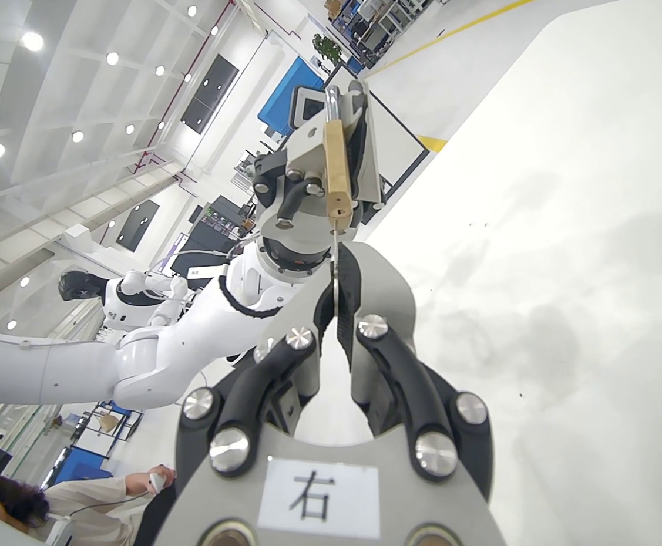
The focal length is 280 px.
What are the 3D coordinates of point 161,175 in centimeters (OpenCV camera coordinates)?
(-353.5, -206.5, 565.8)

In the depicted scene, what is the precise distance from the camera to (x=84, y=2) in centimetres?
263.8

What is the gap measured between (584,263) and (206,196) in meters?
6.54

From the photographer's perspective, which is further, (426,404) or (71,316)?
(71,316)

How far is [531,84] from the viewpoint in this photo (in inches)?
14.78

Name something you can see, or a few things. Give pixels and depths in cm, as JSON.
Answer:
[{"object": "small rectangular brass padlock", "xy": [336, 164], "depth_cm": 11.2}, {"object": "keyhole", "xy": [343, 211], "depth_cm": 12.2}]

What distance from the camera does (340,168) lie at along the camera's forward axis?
0.11 metres

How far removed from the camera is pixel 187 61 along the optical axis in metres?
5.28

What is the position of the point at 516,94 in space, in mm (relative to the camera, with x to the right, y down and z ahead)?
(276, -263, 393)

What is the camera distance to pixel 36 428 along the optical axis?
3952 millimetres

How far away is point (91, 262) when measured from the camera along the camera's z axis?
435.9 centimetres

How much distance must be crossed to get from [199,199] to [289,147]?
6501 mm

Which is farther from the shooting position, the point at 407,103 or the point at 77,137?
the point at 77,137

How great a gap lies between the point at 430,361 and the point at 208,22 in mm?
7548

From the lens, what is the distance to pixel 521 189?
308mm

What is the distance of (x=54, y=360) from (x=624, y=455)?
1.819 ft

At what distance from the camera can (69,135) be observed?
12.271ft

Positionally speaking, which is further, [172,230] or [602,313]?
[172,230]
